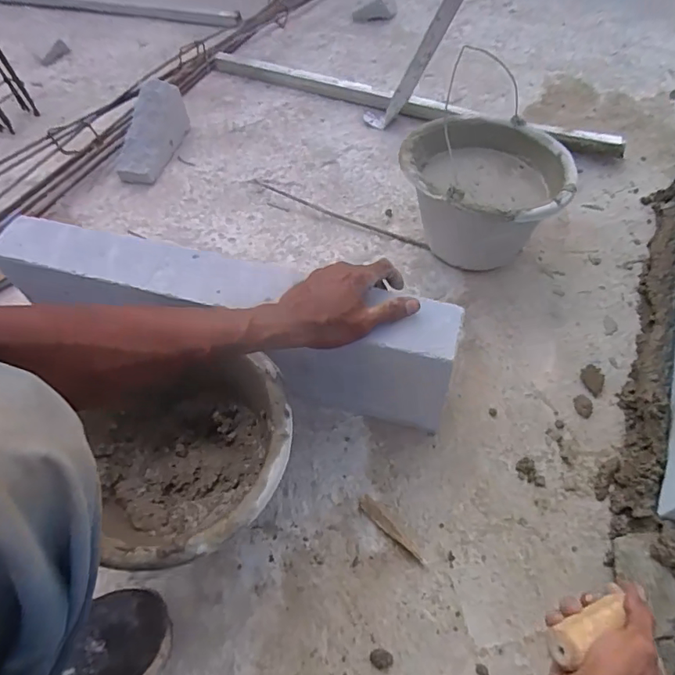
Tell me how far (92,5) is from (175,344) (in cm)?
144.0

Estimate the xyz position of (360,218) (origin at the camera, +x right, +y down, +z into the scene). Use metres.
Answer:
(0.043, -0.218, 0.892)

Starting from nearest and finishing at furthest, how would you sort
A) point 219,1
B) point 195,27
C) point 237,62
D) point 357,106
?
point 357,106, point 237,62, point 195,27, point 219,1

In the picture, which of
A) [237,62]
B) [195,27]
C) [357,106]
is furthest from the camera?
[195,27]

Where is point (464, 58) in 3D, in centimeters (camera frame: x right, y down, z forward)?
(26.2, -57.7, 97.8)

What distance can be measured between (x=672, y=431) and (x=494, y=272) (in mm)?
333

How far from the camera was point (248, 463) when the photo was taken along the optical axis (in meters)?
0.608

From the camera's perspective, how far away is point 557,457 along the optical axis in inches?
25.43

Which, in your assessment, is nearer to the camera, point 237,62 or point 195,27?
point 237,62

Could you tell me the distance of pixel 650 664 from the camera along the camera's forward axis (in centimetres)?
40.8

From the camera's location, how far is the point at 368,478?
65.6cm

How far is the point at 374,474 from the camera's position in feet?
2.156

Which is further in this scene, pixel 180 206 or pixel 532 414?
pixel 180 206

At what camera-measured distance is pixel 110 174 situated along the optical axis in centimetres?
99.3

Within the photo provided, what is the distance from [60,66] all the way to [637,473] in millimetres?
1516

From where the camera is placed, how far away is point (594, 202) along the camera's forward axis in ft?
2.850

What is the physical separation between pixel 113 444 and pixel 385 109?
0.838m

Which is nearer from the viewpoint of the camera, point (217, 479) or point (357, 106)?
point (217, 479)

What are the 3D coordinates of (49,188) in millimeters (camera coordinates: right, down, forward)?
(-571, -300, 1000)

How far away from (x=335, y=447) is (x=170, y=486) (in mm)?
208

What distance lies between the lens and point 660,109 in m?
0.974

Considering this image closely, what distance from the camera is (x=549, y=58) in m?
1.097

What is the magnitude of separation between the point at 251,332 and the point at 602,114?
36.42 inches
